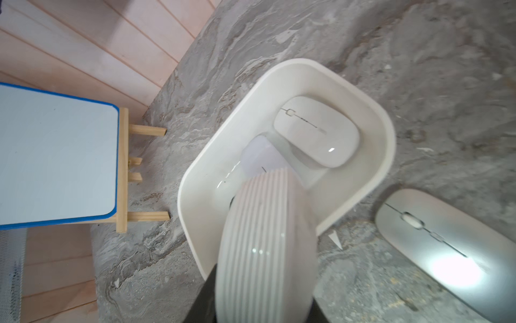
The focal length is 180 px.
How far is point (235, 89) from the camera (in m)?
0.322
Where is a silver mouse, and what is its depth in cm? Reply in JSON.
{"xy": [465, 255], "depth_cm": 13.7}
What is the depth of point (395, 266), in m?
0.175
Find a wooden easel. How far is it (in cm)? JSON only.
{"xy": [122, 217], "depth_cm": 28.8}
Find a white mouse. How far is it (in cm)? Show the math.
Position in the image: (318, 129)
Edge pixels: (283, 105), (352, 154)
Size in the image = sqrt((352 - 283)^2 + (154 - 105)^2) = 85 px
Actual size: about 10.2 cm
Depth = focal length * actual size / size in the image = 180 * 10.2 / 85 = 21.6 cm
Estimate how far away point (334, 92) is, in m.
0.183
